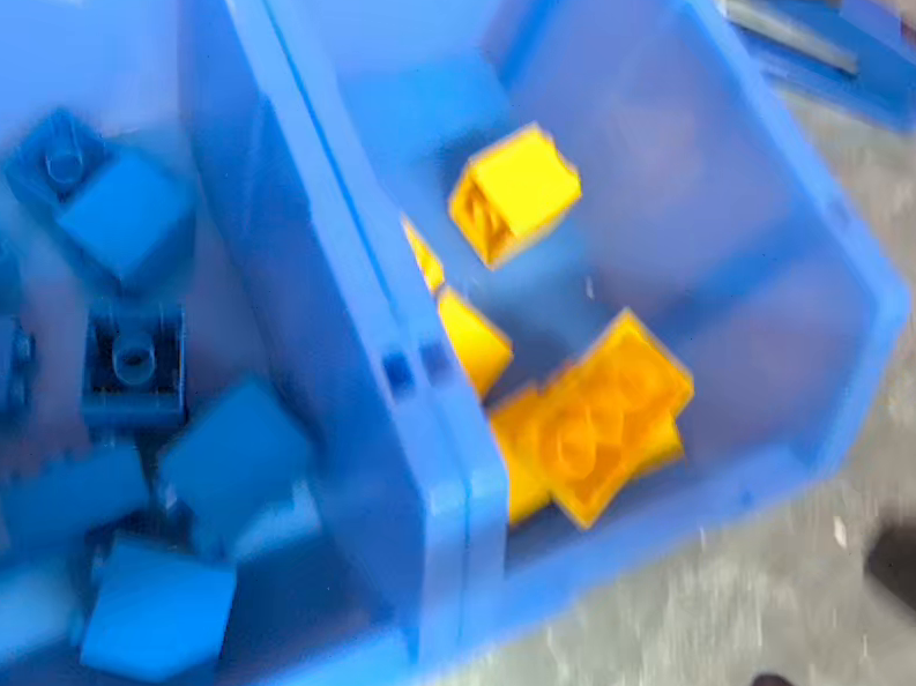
What's the actual width across the yellow lego near (x=519, y=186), in cm? Answer in a sentence. The width across the yellow lego near (x=519, y=186) works out to 4.9 centimeters.
With the gripper opened to 7.2 centimeters, will the blue studded plastic brick near (x=165, y=595) fit between the fingers? Yep
Is it the yellow lego near (x=519, y=186) or the blue studded plastic brick near (x=165, y=595) that's closer to the camera? Answer in a sentence. Weighing the yellow lego near (x=519, y=186) against the blue studded plastic brick near (x=165, y=595) for camera distance, the nearer is the blue studded plastic brick.
